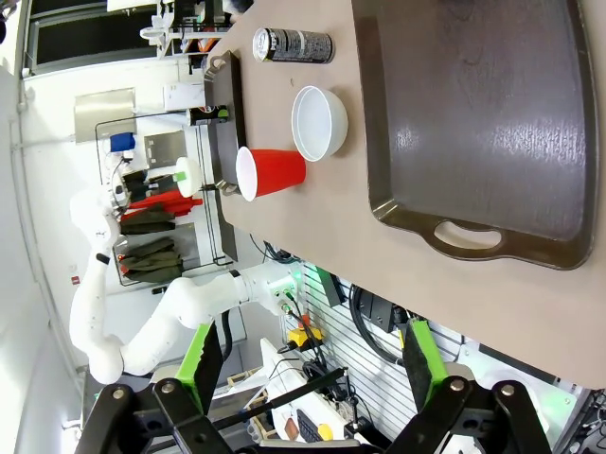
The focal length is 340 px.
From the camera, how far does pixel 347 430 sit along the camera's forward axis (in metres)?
0.84

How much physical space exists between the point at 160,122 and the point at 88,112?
0.88 m

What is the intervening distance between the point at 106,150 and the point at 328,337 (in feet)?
11.56

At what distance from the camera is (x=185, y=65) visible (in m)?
3.56

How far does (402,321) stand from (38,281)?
12.874 ft

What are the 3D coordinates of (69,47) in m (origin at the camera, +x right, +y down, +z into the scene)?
(-2.768, -2.171, 2.877)

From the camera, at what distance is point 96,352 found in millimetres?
782

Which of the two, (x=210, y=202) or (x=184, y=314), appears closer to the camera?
(x=184, y=314)

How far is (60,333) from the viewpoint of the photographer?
3.15 metres

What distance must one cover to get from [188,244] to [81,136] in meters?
1.88

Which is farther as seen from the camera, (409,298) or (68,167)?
(68,167)

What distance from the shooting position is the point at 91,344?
0.78 m

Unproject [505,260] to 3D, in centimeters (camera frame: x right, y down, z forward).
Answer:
(20.2, 2.7, 31.2)

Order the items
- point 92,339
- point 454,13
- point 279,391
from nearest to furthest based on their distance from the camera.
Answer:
point 454,13 → point 92,339 → point 279,391

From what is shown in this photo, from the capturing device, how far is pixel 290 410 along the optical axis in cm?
119.5

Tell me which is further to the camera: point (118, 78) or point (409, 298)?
point (118, 78)

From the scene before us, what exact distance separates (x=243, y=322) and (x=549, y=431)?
159.49 inches

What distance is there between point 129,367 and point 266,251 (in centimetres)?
58.1

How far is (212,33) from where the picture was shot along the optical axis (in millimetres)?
2612

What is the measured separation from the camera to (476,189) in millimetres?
323

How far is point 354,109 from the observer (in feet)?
1.53

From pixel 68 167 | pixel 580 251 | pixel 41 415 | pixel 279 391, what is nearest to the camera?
pixel 580 251

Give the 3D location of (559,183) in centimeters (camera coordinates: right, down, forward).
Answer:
(21.9, -4.5, 24.1)
